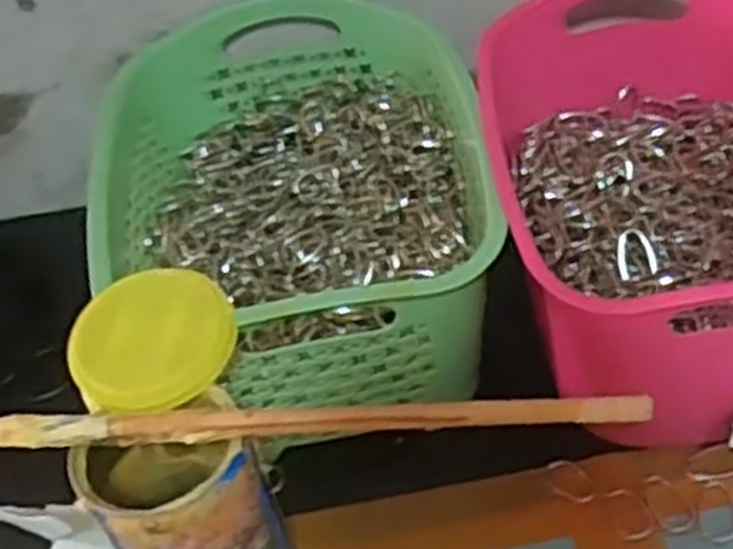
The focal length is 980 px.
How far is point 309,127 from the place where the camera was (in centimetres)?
64.0

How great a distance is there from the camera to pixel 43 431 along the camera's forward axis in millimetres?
389

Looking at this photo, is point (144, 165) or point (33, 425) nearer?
point (33, 425)

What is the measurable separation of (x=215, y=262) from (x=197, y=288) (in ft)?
0.478

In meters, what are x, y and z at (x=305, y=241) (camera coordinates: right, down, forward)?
(-0.034, -0.019, 0.571)

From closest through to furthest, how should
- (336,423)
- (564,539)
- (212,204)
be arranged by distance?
1. (336,423)
2. (564,539)
3. (212,204)

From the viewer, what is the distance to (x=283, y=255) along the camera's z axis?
0.566 metres

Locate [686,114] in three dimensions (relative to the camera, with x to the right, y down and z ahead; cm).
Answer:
(20.4, -10.3, 61.1)

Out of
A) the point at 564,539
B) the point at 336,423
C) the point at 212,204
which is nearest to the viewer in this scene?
the point at 336,423

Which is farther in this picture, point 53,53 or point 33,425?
point 53,53

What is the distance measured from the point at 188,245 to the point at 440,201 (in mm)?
142

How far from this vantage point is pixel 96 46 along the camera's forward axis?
2.108 feet

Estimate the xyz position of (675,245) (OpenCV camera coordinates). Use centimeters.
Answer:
(17.8, -1.7, 55.1)

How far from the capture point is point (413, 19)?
0.617m

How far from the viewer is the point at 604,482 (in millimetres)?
478

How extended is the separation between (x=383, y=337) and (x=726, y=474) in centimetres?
18.8

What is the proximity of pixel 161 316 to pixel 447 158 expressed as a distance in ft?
0.743

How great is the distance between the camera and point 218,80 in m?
0.642

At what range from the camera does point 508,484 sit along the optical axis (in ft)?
1.608

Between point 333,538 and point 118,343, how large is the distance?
0.151 metres

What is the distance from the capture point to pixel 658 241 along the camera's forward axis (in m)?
0.549

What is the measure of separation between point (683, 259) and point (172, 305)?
0.286m

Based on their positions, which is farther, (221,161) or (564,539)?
(221,161)
